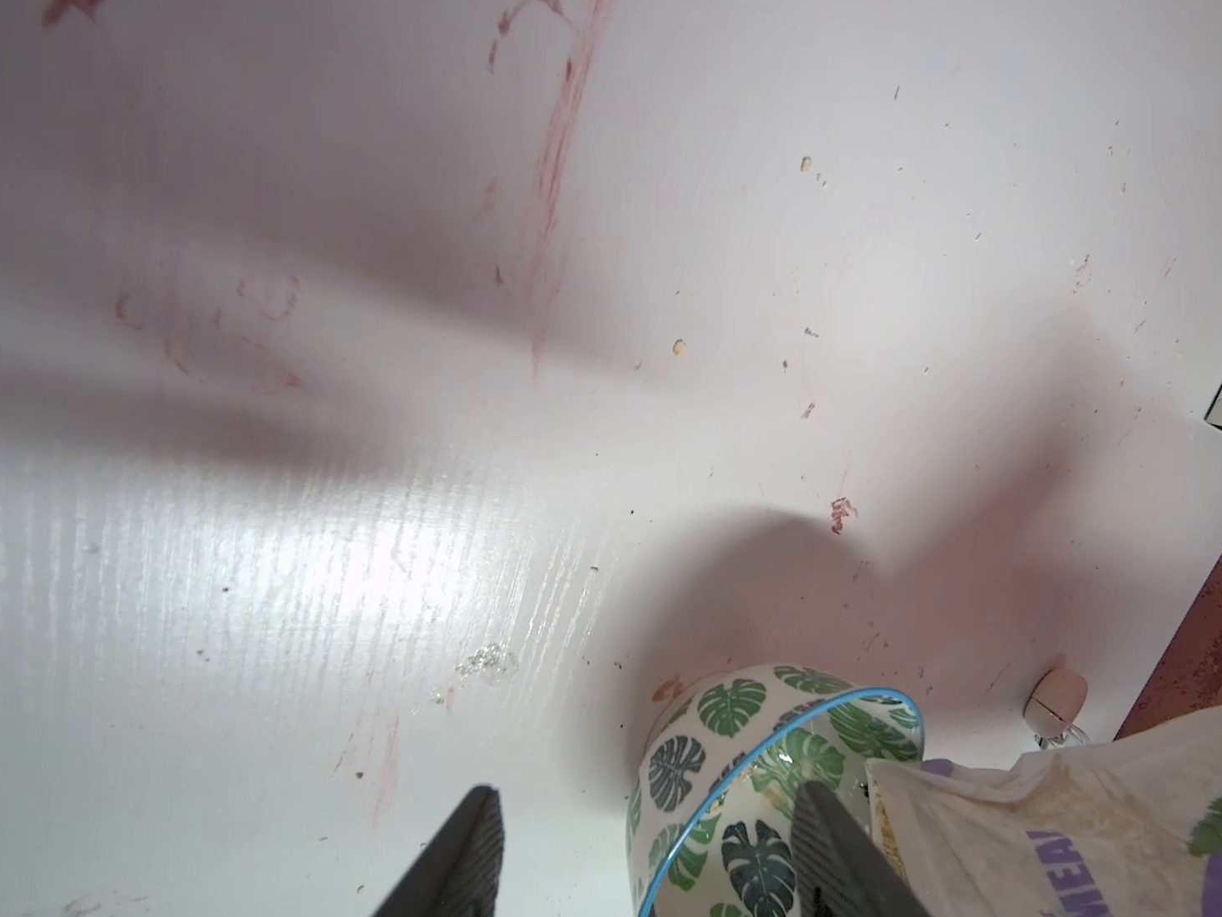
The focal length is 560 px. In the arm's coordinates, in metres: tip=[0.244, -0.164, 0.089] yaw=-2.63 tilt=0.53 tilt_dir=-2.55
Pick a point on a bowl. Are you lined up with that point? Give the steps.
Bowl: pixel (727, 775)
Where the gripper would land: (507, 578)
Error right in the picture ≈ 0.040 m
Error up in the picture ≈ -0.044 m
Picture right, in the arm's axes = (cos(yaw), sin(yaw)) = (cos(-2.63), sin(-2.63)) = (-0.872, -0.490)
Picture up, in the arm's axes = (-sin(yaw), cos(yaw)) = (0.490, -0.872)
Move = error right · picture right + error up · picture up = 0.040 · (-0.872, -0.490) + (-0.044) · (0.490, -0.872) = (-0.056, 0.019) m
Target = tip + move = (0.244, -0.164) + (-0.056, 0.019) = (0.188, -0.145) m
Length of the move = √((-0.056)² + 0.019²) = 0.059 m
Lined up (within 0.02 m)? 0.059 ≥ 0.02, so no
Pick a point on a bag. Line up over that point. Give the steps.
Bag: pixel (1066, 860)
Where the gripper would land: (507, 578)
Error right in the picture ≈ 0.127 m
Error up in the picture ≈ -0.076 m
Picture right, in the arm's axes = (cos(yaw), sin(yaw)) = (cos(-2.63), sin(-2.63)) = (-0.872, -0.490)
Picture up, in the arm's axes = (-sin(yaw), cos(yaw)) = (0.490, -0.872)
Move = error right · picture right + error up · picture up = 0.127 · (-0.872, -0.490) + (-0.076) · (0.490, -0.872) = (-0.148, 0.004) m
Target = tip + move = (0.244, -0.164) + (-0.148, 0.004) = (0.096, -0.160) m
Length of the move = √((-0.148)² + 0.004²) = 0.148 m
Lined up already (within 0.02 m)? 0.148 ≥ 0.02, so no
